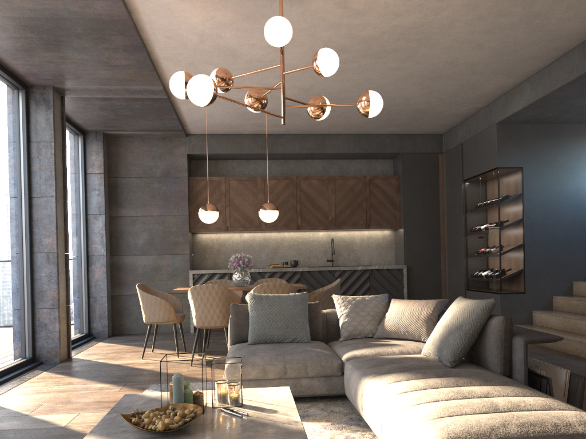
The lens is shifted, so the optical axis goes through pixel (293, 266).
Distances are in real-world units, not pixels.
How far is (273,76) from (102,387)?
3.60 meters

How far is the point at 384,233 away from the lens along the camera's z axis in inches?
338

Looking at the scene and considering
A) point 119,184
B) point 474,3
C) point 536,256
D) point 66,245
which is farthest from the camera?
point 119,184

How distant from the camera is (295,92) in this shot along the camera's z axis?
5.99m

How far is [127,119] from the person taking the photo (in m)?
6.78

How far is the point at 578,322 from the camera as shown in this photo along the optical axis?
560 centimetres

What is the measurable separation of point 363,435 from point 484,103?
5.23m

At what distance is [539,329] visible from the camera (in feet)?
19.8

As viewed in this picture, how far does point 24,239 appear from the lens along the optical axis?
536 cm

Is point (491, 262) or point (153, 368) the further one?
point (491, 262)

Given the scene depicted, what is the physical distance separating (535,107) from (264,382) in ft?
15.1

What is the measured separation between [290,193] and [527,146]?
346cm

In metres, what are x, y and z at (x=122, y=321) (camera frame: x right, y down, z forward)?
(-2.61, 0.85, 7.71)

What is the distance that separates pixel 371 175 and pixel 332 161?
701 millimetres

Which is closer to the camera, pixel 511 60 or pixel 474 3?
pixel 474 3

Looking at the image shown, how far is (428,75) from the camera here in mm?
5539

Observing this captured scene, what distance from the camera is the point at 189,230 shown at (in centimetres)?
781

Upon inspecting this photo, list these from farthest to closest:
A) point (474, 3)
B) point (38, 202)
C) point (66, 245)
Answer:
point (66, 245) → point (38, 202) → point (474, 3)

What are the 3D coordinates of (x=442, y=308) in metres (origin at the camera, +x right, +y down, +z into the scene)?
(1.23, 0.36, 4.15)

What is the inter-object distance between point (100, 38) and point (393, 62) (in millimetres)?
2801

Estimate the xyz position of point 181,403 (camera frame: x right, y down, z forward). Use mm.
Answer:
(-526, 648, 2378)

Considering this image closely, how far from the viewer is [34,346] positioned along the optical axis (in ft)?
17.8

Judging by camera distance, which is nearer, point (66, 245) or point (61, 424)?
point (61, 424)
